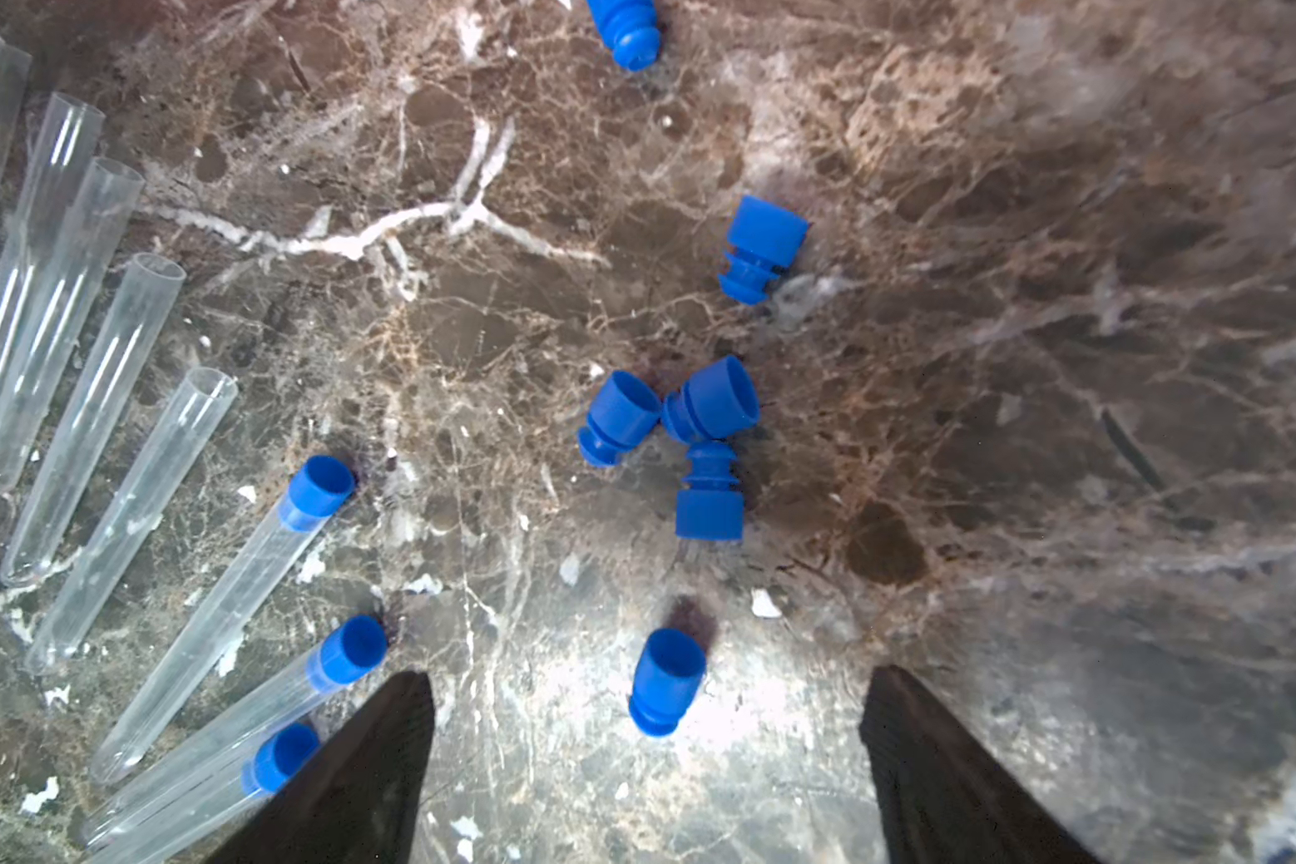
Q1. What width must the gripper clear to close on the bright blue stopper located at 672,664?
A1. 1.4 cm

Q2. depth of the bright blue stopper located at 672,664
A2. 12.8 cm

